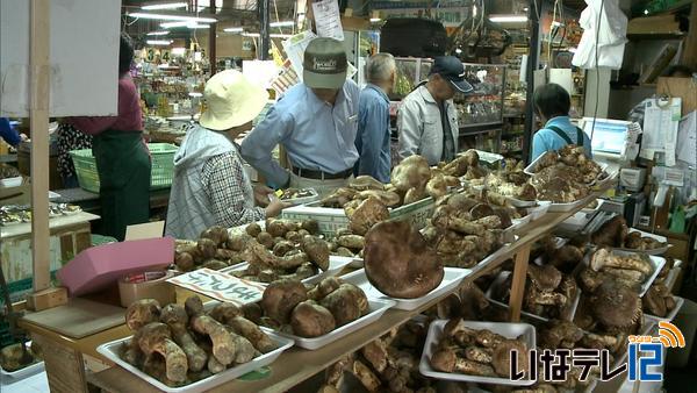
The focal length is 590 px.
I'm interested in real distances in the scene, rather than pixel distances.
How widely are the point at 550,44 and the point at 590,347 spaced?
5.29 metres

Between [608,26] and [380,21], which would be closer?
[608,26]

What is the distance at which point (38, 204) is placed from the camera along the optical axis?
1.40 meters

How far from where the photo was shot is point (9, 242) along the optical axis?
11.4 ft

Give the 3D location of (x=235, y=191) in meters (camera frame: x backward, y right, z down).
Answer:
(-2.95, -0.56, -0.03)

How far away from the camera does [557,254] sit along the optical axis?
9.91 ft

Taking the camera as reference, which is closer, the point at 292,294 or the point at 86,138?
the point at 292,294

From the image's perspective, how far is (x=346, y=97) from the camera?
3.90m

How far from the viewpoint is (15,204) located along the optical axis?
4.30 m

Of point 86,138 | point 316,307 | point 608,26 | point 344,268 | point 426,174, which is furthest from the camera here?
point 86,138

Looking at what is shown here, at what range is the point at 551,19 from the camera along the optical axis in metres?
7.45

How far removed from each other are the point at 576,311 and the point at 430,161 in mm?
2372

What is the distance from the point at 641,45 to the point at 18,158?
7494mm

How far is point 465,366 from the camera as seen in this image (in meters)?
2.11

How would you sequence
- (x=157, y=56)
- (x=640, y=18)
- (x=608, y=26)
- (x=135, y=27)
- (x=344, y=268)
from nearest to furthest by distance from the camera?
(x=344, y=268)
(x=608, y=26)
(x=640, y=18)
(x=157, y=56)
(x=135, y=27)

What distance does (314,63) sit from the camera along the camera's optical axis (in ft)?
11.5

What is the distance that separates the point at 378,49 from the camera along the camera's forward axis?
253 inches

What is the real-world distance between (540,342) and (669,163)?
3.33 m

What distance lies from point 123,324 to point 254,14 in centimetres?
1120

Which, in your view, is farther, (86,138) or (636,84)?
(636,84)

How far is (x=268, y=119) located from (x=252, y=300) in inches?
97.9

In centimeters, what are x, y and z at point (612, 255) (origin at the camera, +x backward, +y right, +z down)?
(-308, 137, 30)

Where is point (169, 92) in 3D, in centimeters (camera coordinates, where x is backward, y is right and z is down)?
(-1030, -311, -180)
